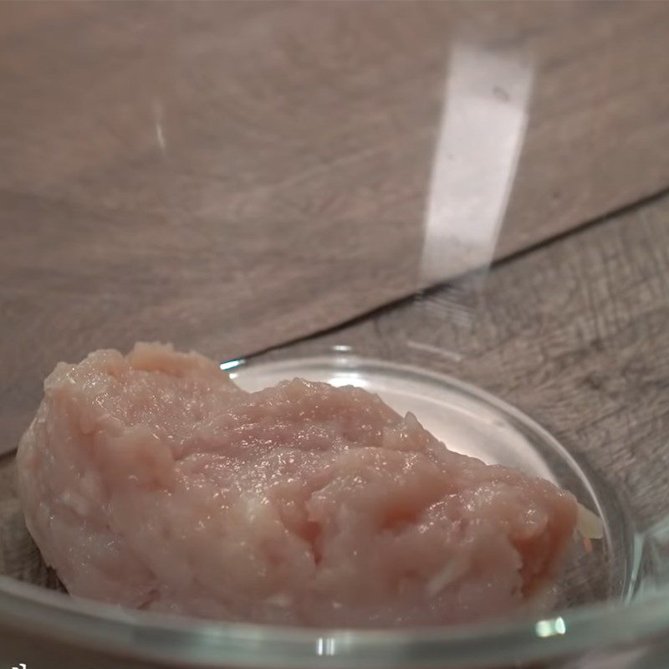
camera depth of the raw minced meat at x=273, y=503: 36.4 cm
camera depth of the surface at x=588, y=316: 50.1 cm
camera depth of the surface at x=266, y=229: 52.4 cm
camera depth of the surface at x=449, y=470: 38.3 cm
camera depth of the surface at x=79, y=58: 54.3 cm
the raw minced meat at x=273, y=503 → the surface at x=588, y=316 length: 17.2 cm
